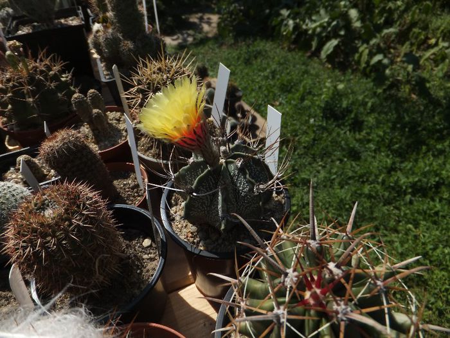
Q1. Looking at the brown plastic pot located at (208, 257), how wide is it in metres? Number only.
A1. 0.105

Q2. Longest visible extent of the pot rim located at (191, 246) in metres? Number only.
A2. 0.105

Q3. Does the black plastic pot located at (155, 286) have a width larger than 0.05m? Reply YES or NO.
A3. YES.

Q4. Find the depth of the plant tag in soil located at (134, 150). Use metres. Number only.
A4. 0.403

